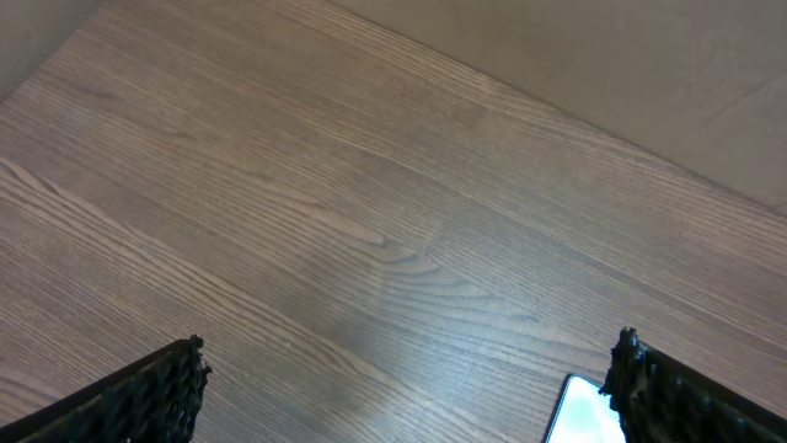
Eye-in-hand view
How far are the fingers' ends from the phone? 39.0 cm
